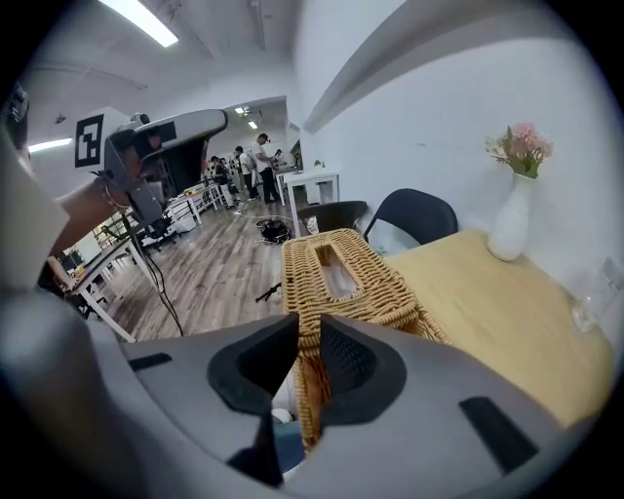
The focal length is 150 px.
How much more distant from the viewpoint is the surface at column 200, row 190 than the wicker box at column 366, row 293? -> Roughly 3320 mm
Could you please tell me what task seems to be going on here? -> The gripper seems to be handling or reaching for a woven container beside a wooden table.
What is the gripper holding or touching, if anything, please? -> Apparently the edge of a wicker container
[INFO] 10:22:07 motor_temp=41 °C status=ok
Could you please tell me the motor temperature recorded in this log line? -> The recorded motor temperature is 41 °C.
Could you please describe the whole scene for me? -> This is a fisheye view of a bright indoor workspace with white walls and a wood-look floor, seen from a gripper. A woven container and a light wooden table with a white vase of pink flowers are nearby, along with dark chairs. Further back, several people are standing near white tables, and another gripper-like device with a black-and-white marker is visible on the left.
